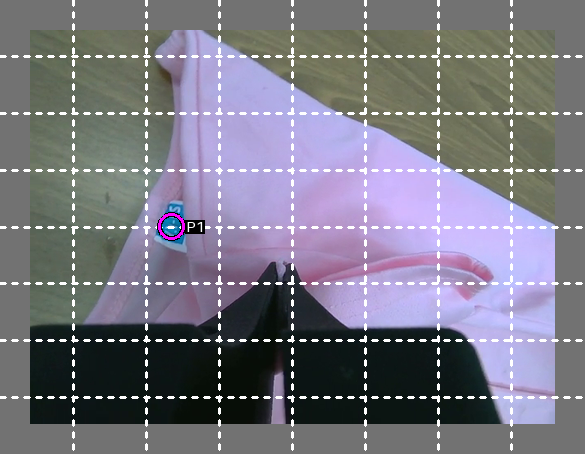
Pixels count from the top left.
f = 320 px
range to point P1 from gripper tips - 0.06 m.
